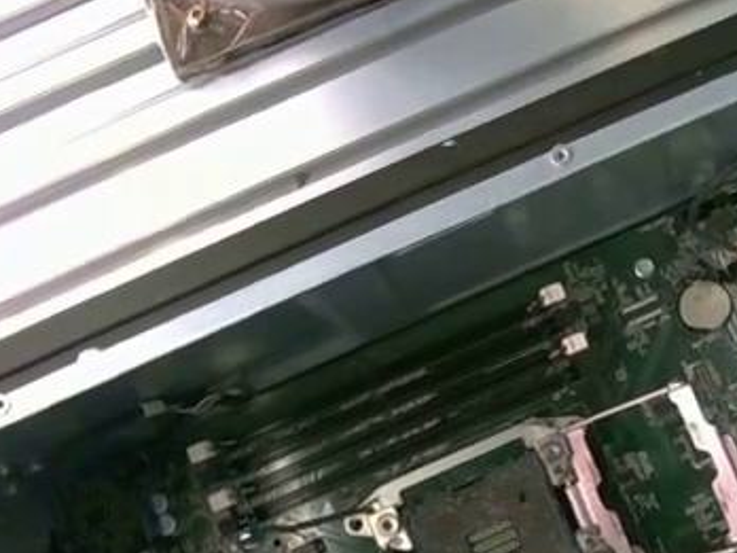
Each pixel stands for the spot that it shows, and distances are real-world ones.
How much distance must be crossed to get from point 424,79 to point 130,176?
137 mm

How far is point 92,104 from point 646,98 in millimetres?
287

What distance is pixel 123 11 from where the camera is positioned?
41.3 cm

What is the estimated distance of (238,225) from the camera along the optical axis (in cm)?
38.0

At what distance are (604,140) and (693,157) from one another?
8.8 cm

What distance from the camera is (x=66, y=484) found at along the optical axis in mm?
345

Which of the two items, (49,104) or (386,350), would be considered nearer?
(386,350)

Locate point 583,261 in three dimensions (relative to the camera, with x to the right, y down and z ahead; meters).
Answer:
(0.086, -0.006, 0.332)

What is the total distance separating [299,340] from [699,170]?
0.496 ft

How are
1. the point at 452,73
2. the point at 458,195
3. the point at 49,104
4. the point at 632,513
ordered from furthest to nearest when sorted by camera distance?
1. the point at 49,104
2. the point at 452,73
3. the point at 632,513
4. the point at 458,195

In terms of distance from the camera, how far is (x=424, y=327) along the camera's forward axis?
1.100ft

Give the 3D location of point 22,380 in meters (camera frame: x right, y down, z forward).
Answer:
(-0.078, 0.024, 0.200)

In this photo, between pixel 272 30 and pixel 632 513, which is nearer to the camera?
pixel 632 513

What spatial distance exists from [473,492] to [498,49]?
191 millimetres

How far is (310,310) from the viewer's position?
0.263 m

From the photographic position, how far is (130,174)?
395mm

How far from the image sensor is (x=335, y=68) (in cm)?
38.9

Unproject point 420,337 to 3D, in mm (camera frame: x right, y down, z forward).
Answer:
(21, 25, 335)

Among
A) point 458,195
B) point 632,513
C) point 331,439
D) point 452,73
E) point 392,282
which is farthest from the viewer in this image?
point 452,73

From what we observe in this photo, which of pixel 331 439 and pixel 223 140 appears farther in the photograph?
pixel 223 140

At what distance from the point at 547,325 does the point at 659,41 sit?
0.449 feet

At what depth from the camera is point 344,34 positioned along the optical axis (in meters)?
0.391

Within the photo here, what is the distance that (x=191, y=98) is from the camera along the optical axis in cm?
39.8
